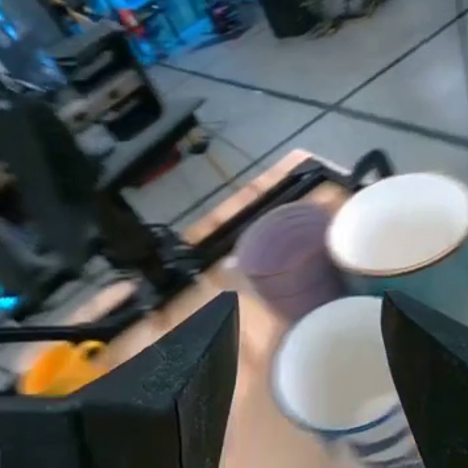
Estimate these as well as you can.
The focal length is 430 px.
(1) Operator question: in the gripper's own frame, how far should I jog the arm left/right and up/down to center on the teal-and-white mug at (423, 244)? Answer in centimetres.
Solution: 7.7 right, 3.9 down
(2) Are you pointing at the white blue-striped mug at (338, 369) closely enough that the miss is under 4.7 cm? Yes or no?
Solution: No
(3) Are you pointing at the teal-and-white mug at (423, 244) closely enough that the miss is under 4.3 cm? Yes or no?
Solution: No
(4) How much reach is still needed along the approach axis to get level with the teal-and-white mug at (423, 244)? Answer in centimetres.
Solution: 13.7
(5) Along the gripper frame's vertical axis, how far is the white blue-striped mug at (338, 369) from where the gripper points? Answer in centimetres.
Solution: 9.8 down
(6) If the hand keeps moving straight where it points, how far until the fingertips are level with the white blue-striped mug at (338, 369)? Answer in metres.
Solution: 0.099
